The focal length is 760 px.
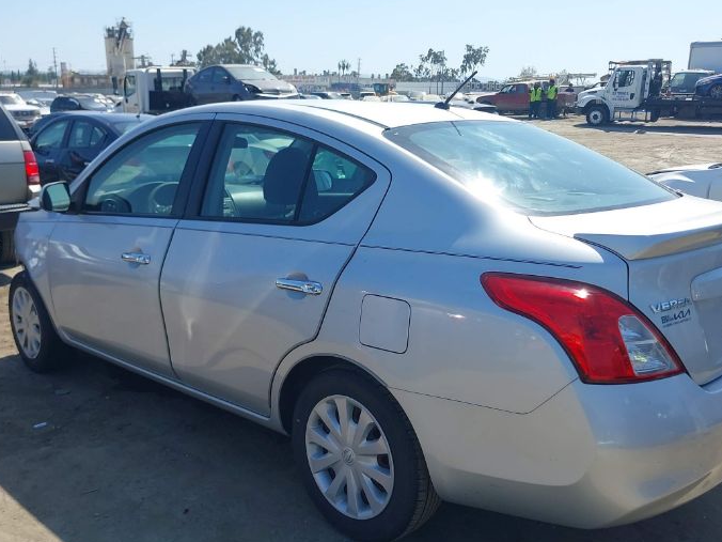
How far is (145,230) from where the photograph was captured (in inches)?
156

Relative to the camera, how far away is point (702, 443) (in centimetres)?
246

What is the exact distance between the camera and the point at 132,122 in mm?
10060

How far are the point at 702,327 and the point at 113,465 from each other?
112 inches

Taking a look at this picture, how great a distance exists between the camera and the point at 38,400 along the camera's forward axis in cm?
467

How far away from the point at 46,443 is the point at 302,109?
2262mm

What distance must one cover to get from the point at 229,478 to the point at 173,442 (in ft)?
1.85

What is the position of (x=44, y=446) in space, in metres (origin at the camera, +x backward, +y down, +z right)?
(-4.07, 0.93, -1.68)

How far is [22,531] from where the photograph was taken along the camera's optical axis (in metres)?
3.27

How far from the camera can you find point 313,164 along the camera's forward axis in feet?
11.0

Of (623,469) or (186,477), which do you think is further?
(186,477)

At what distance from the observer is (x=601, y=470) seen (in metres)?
2.37

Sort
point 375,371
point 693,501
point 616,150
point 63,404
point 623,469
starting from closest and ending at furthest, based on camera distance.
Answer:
point 623,469, point 375,371, point 693,501, point 63,404, point 616,150

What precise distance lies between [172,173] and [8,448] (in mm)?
1695

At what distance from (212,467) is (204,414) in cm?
69

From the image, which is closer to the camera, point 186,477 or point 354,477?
point 354,477

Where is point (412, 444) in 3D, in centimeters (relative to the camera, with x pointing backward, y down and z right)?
(-281, 65, 19)

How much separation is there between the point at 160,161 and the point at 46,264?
3.84ft

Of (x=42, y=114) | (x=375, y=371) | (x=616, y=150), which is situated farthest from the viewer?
(x=42, y=114)

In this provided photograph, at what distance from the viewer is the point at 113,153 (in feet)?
14.5

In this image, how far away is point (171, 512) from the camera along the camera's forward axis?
3391 millimetres

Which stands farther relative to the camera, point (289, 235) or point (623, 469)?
point (289, 235)

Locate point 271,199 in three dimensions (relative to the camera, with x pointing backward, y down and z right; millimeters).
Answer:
(-3463, -323, -403)
